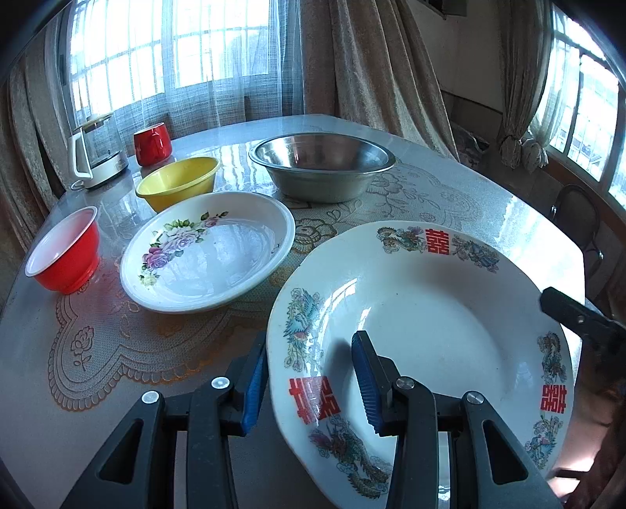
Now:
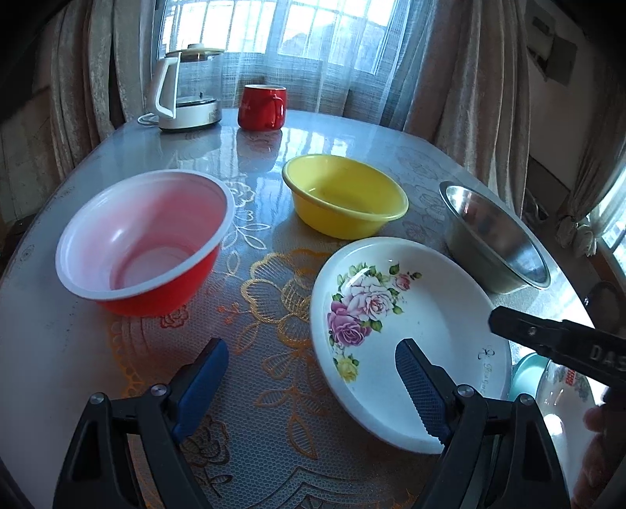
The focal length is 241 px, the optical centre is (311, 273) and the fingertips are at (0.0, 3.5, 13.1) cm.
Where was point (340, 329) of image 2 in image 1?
[153, 261]
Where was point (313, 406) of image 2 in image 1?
[134, 307]
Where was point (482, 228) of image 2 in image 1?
[318, 158]
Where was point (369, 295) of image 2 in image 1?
[180, 238]
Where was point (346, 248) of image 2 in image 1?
[161, 213]
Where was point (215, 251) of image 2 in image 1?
[87, 239]
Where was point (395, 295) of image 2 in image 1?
[201, 231]
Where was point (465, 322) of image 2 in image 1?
[261, 229]
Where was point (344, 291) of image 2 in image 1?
[162, 240]
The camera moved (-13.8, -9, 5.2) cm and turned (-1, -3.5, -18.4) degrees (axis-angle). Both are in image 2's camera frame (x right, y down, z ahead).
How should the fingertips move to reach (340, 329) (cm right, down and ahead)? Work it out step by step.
Same point in image 1: (153, 261)
Lens distortion: too large to triangulate
Depth ≈ 13.9 cm
Right of the camera = (x - centre x) · depth / focal length = (340 - 311) · 13.9 / 241 = 1.7 cm
Down from the camera = (y - centre y) · depth / focal length = (329 - 273) · 13.9 / 241 = 3.2 cm
Offset = (right, down, depth) - fingertips = (1.7, 3.2, 13.9) - (0.0, 3.5, 13.1) = (1.7, -0.3, 0.8) cm
Between the fingers? maybe
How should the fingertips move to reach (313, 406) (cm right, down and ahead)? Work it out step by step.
Same point in image 1: (134, 307)
Lens distortion: too large to triangulate
Depth ≈ 11.4 cm
Right of the camera ≈ 0.1 cm
Down from the camera ≈ 7.1 cm
Offset = (right, down, depth) - fingertips = (0.1, 7.1, 11.4) - (0.0, 3.5, 13.1) = (0.1, 3.6, -1.7) cm
Between the fingers? no
